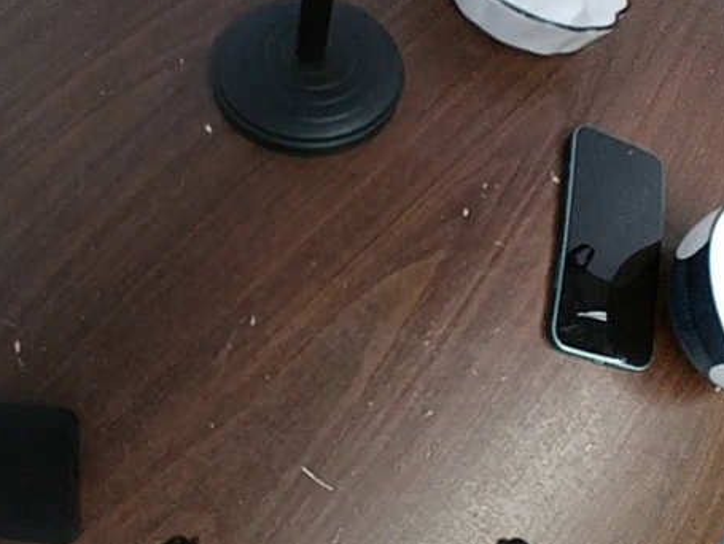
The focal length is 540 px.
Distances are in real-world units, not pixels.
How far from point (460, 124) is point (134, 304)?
0.212 meters

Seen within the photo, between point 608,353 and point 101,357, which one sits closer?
point 101,357

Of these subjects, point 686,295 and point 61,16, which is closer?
point 686,295

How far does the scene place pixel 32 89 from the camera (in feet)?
0.910

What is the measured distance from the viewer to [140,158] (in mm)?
276

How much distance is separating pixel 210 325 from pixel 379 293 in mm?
87

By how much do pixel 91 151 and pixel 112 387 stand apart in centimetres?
13.3

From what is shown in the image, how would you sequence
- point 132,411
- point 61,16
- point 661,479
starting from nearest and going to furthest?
point 132,411 → point 661,479 → point 61,16

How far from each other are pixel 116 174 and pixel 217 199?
60mm

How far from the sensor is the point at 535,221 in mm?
301

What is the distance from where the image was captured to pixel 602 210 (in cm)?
30.4

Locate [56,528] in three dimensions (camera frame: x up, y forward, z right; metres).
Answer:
(-0.124, 0.210, -0.148)

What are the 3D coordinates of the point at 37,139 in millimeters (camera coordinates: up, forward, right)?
(80, 269, -190)

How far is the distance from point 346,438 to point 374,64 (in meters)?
0.206

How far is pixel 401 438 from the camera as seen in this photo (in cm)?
25.6

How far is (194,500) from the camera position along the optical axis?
23.2 cm

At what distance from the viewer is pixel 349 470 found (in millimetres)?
248

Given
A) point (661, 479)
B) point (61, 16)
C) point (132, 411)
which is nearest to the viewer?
point (132, 411)

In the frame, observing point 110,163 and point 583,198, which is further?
point 583,198

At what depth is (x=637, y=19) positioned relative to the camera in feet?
1.230

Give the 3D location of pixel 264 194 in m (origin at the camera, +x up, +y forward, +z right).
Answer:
(0.041, 0.280, -0.051)

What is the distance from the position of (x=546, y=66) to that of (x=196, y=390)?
0.992 ft

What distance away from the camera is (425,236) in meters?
0.288
